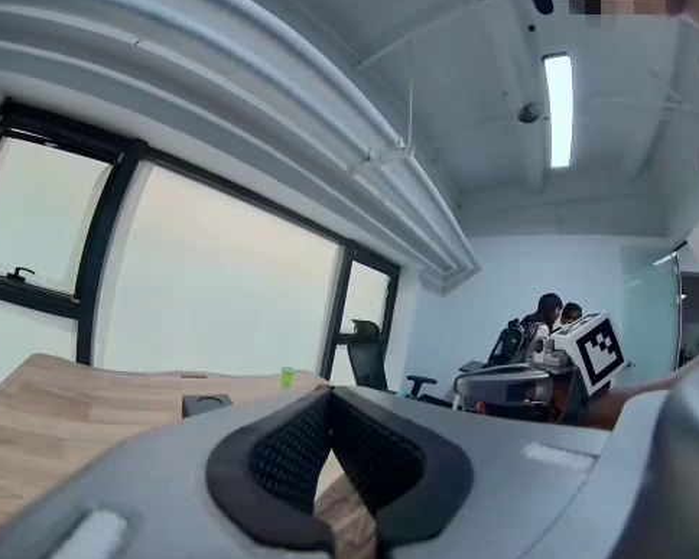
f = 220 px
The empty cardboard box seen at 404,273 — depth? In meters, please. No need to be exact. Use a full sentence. I don't see an empty cardboard box.
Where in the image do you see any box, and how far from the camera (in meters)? 204,405, 0.5 meters
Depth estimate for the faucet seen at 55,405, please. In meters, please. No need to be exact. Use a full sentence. I can't spot any faucet.
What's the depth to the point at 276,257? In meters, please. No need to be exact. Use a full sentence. The distance from the camera to the point at 276,257 comes out to 1.5 meters.
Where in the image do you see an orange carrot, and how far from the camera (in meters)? I'd need a view that shows the orange carrot, and this one doesn't.
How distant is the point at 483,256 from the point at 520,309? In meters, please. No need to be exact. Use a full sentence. In the real scene, the point at 520,309 and the point at 483,256 are separated by 0.9 meters, point to point.
